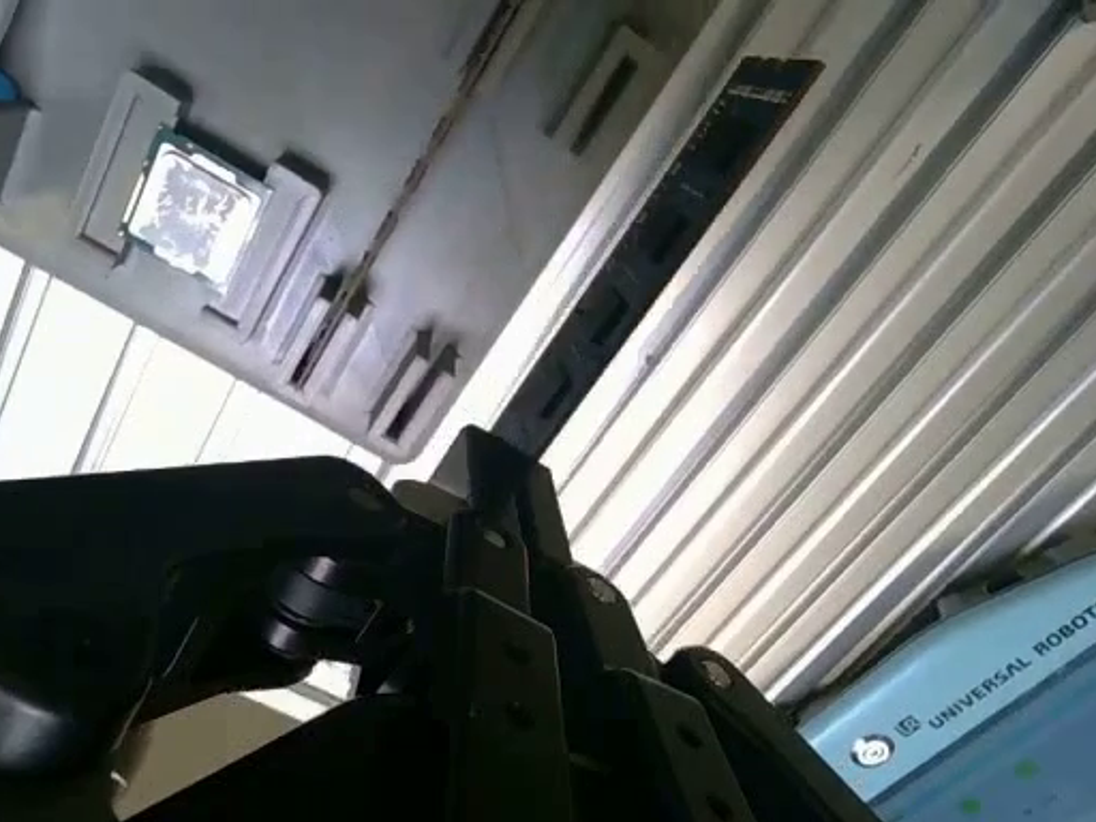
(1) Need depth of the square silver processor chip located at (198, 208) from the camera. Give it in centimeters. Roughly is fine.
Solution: Roughly 26 cm.
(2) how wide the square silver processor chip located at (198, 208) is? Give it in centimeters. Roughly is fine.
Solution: That'd be about 4 cm.
